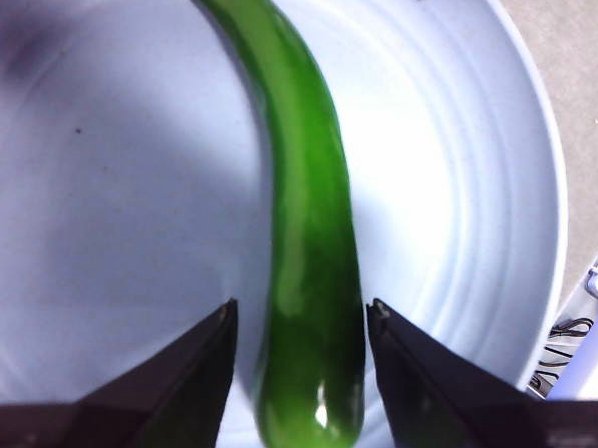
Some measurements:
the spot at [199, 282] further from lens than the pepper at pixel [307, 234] Yes.
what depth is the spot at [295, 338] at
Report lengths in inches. Roughly 5.8 inches from the viewpoint.
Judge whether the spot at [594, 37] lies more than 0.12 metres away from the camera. Yes.
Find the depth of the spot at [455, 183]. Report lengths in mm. Depth: 199 millimetres.
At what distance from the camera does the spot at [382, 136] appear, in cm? I'd say 20.1 centimetres.
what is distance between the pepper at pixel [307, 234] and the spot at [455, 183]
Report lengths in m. Roughly 0.077 metres.
